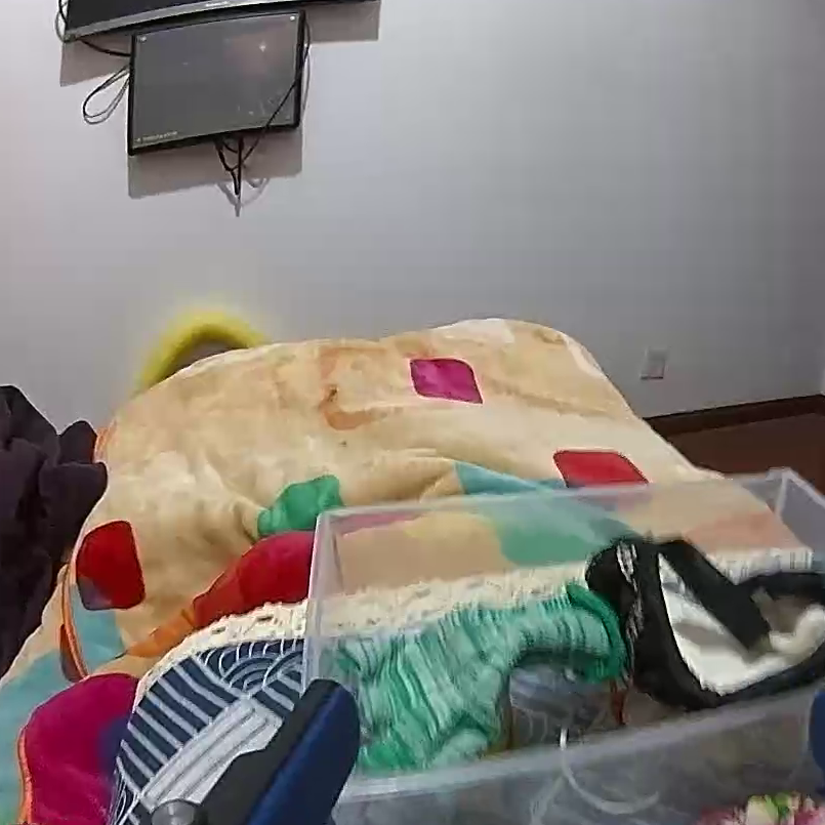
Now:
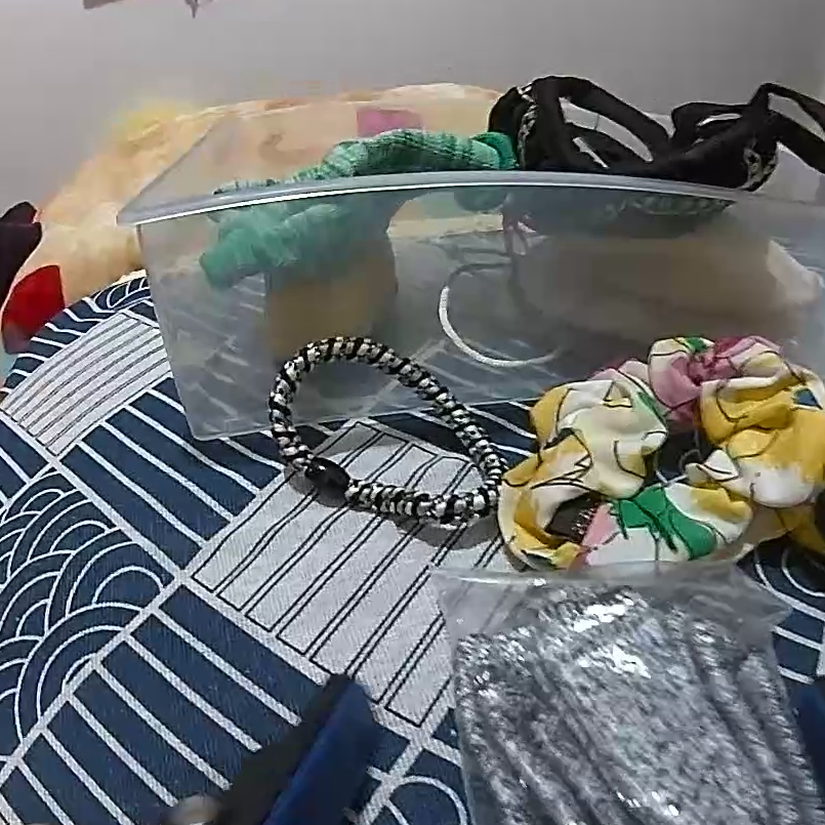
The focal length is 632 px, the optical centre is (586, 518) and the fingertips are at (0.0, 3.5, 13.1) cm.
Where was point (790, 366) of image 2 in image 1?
out of view
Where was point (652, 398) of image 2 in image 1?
out of view
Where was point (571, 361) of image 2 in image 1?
[672, 799]
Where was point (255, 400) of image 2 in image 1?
out of view
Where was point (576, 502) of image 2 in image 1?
out of view
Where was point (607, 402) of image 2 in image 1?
out of view
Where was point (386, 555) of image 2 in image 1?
out of view
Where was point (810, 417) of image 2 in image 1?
out of view
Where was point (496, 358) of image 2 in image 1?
[611, 801]
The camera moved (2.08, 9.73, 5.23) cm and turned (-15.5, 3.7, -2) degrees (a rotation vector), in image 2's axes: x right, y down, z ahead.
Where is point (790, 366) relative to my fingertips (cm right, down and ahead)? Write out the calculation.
Match in image 1: out of view, so can't triangulate
Depth by eye ≈ 15.7 cm
Right of the camera ≈ 5.4 cm
Down from the camera ≈ -4.0 cm
From the fingertips = (right, down, depth) - fingertips = (5.4, -4.0, 15.7) - (0.0, 3.5, 13.1) = (5.4, -7.5, 2.6) cm
Between the fingers? no
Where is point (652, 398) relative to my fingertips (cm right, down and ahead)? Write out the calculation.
Match in image 1: out of view, so can't triangulate
Depth by eye ≈ 16.3 cm
Right of the camera = (x - centre x) * depth / focal length = (652 - 586) * 16.3 / 632 = 1.7 cm
Down from the camera = (y - centre y) * depth / focal length = (398 - 518) * 16.3 / 632 = -3.1 cm
From the fingertips = (right, down, depth) - fingertips = (1.7, -3.1, 16.3) - (0.0, 3.5, 13.1) = (1.7, -6.6, 3.2) cm
Between the fingers? no
